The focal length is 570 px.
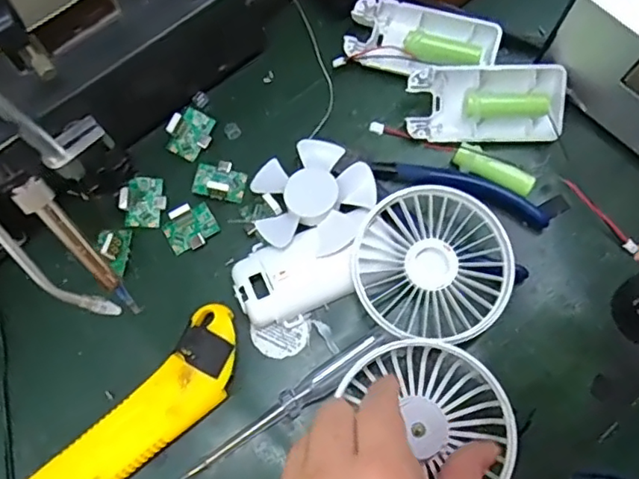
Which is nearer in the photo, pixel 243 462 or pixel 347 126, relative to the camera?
pixel 243 462

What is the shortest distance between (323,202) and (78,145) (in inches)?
5.42

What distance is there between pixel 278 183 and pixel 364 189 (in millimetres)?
51

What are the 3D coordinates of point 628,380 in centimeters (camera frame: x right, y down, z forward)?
(17.3, 7.9, 32.2)

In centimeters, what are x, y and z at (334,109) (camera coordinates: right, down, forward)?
(1.0, -8.4, 36.9)

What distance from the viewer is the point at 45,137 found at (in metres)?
0.29

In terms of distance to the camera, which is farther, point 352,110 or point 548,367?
point 352,110

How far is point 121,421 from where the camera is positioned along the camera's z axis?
29.7 cm

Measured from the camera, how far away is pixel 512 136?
36.5 centimetres

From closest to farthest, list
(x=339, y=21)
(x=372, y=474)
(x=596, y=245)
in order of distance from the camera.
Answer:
(x=372, y=474), (x=596, y=245), (x=339, y=21)

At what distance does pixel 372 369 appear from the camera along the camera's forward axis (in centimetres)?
31.5

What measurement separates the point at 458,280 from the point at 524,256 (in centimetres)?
5.0

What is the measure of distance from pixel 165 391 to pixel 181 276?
0.229 feet

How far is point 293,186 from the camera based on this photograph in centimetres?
33.3

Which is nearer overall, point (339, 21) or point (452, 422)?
point (452, 422)

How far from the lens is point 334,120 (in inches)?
14.42

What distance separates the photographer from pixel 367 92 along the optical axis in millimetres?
375

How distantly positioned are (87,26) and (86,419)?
0.21m

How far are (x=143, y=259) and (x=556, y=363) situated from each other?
0.807 ft

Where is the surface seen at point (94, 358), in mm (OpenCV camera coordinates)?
(-129, 68, 329)

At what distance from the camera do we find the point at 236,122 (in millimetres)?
364

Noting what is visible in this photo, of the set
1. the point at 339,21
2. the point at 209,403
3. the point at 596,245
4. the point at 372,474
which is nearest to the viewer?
the point at 372,474

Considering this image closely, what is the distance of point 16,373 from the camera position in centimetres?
32.7
